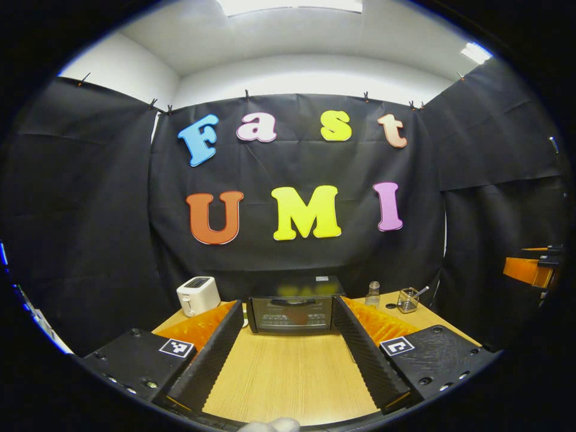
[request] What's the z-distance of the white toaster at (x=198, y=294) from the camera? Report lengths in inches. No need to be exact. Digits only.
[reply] 25
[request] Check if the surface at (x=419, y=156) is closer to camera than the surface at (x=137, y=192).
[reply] No
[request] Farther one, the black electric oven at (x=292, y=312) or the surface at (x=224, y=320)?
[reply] black electric oven at (x=292, y=312)
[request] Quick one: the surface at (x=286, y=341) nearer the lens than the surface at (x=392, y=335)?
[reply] No
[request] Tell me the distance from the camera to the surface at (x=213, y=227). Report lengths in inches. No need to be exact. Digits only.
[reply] 36
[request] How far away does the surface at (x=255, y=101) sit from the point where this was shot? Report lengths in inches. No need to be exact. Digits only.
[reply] 39
